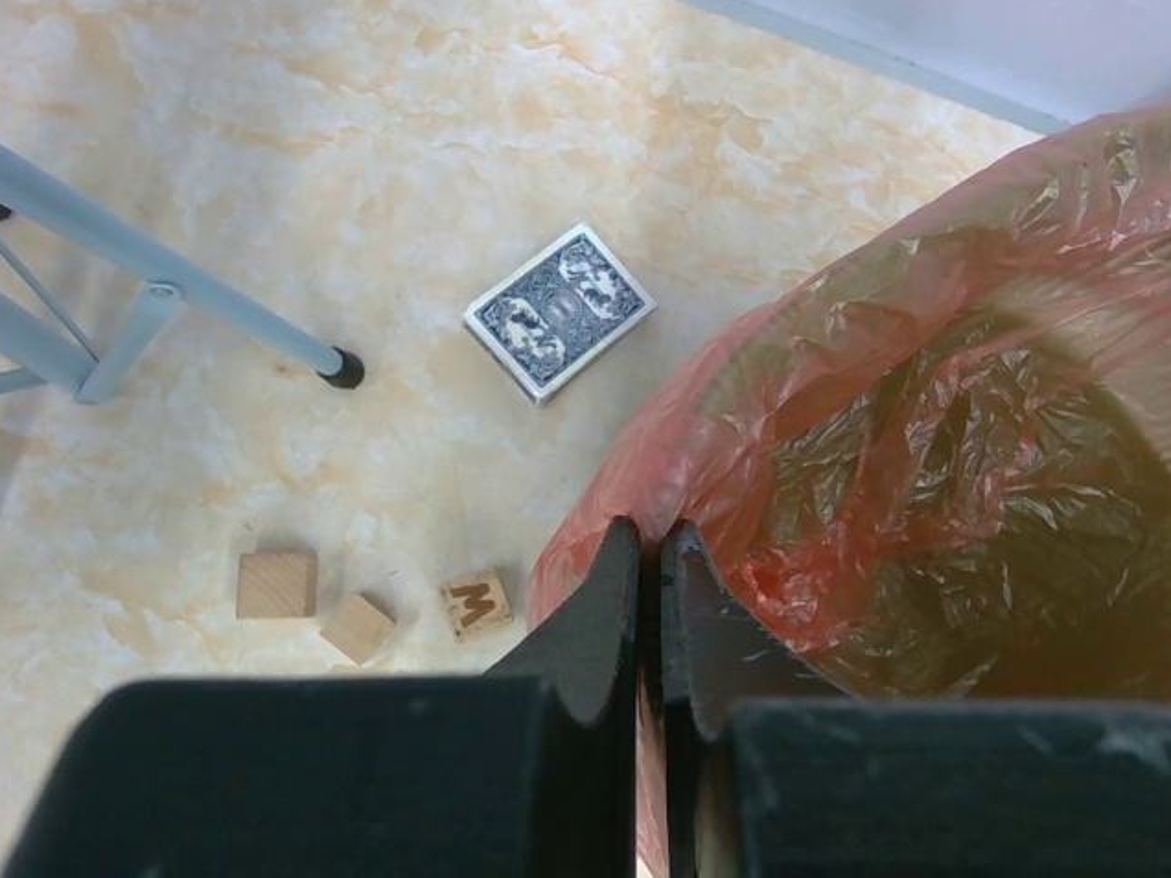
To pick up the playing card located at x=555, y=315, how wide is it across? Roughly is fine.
The true width of the playing card located at x=555, y=315 is 6 centimeters.
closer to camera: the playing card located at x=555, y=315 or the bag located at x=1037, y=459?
Of the playing card located at x=555, y=315 and the bag located at x=1037, y=459, the shallower in depth is the bag.
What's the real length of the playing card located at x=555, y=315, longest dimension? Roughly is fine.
In real life, the playing card located at x=555, y=315 is about 9 centimeters long.
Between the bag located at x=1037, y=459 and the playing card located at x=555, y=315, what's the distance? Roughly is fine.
The straight-line distance between the bag located at x=1037, y=459 and the playing card located at x=555, y=315 is 26 centimeters.
